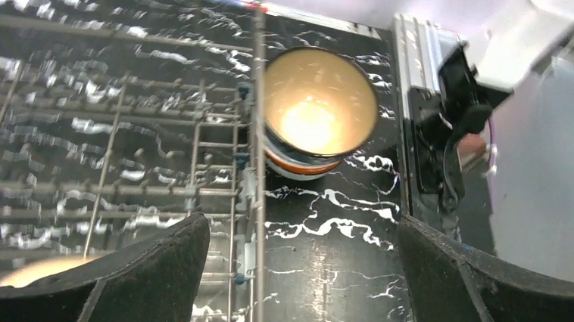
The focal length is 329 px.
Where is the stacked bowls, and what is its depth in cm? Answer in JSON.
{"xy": [320, 111], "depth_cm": 34.8}
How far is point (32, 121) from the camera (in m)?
0.38
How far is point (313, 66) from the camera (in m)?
0.34
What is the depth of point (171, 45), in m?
0.48
